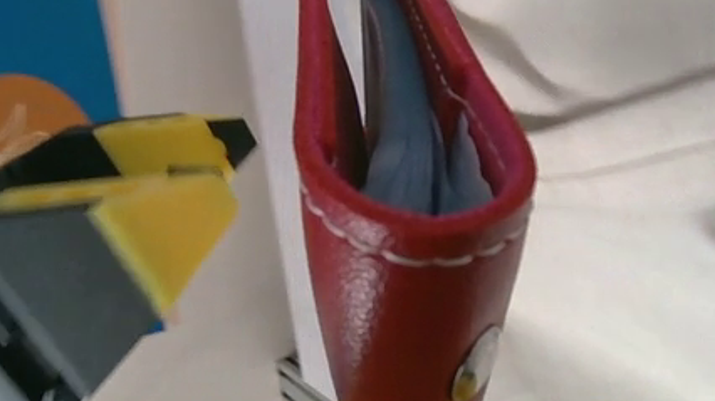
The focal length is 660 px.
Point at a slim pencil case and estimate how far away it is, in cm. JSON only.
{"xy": [412, 276], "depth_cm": 4.8}
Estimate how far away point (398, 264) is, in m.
0.048
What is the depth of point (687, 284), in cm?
22.6
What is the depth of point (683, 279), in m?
0.226
